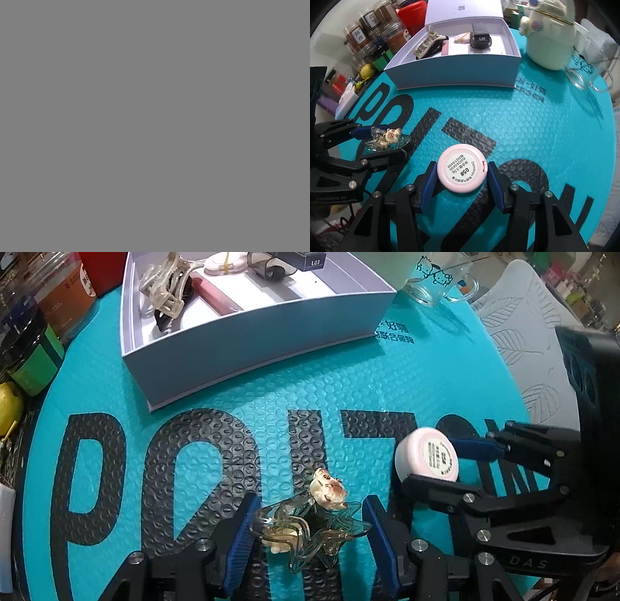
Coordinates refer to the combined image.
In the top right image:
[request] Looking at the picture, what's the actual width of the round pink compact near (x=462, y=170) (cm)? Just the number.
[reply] 4.8
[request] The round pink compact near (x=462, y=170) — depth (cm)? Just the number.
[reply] 10.5
